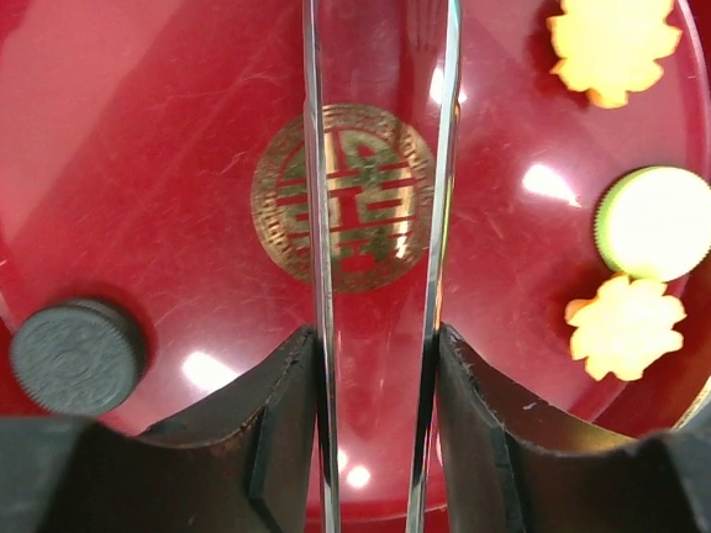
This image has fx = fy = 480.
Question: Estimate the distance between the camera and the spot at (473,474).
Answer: 92 mm

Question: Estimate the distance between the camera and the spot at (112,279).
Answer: 187 mm

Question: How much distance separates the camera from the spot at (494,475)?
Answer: 75 mm

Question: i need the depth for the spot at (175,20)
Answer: 167 mm

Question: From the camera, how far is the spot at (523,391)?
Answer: 91 mm

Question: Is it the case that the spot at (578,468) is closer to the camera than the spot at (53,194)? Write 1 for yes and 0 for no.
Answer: 1

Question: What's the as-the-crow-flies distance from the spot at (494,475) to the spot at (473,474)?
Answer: 19 mm

